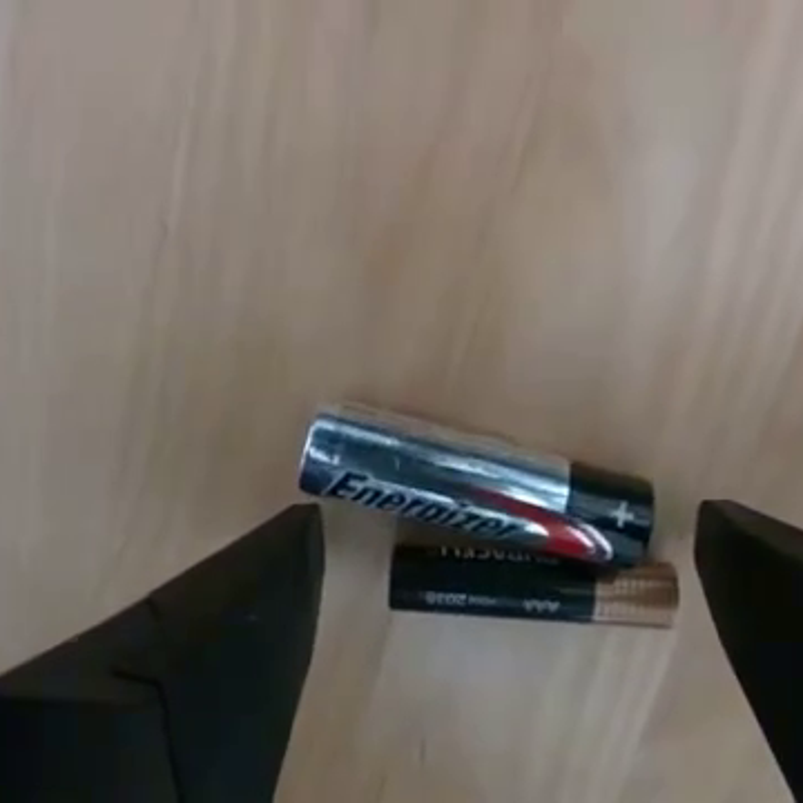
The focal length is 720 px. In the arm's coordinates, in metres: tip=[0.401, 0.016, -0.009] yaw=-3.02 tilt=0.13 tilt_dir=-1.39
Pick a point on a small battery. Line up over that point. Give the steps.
Small battery: at (476, 581)
Spot straight below the gripper: (511, 529)
Offset right in the picture: about -0.005 m
Offset up in the picture: about -0.002 m
Picture right, in the arm's axes = (cos(yaw), sin(yaw)) = (cos(-3.02), sin(-3.02)) = (-0.993, -0.121)
Picture up, in the arm's axes = (-sin(yaw), cos(yaw)) = (0.121, -0.993)
Move = offset right * picture right + offset up * picture up = -0.005 * (-0.993, -0.121) + (-0.002) * (0.121, -0.993) = (0.005, 0.003) m
New position = tip + move = (0.401, 0.016) + (0.005, 0.003) = (0.406, 0.019) m
Distance to move = sqrt(0.005^2 + 0.003^2) = 0.006 m
Lined up to begin with (within 0.02 m)? 0.006 < 0.02, so yes
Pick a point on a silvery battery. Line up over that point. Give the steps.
Silvery battery: at (387, 460)
Spot straight below the gripper: (511, 529)
Offset right in the picture: about -0.017 m
Offset up in the picture: about 0.016 m
Picture right, in the arm's axes = (cos(yaw), sin(yaw)) = (cos(-3.02), sin(-3.02)) = (-0.993, -0.121)
Picture up, in the arm's axes = (-sin(yaw), cos(yaw)) = (0.121, -0.993)
Move = offset right * picture right + offset up * picture up = -0.017 * (-0.993, -0.121) + 0.016 * (0.121, -0.993) = (0.019, -0.014) m
New position = tip + move = (0.401, 0.016) + (0.019, -0.014) = (0.420, 0.002) m
Distance to move = sqrt(0.019^2 + (-0.014)^2) = 0.024 m
Lined up to begin with (within 0.02 m)? 0.024 >= 0.02, so no
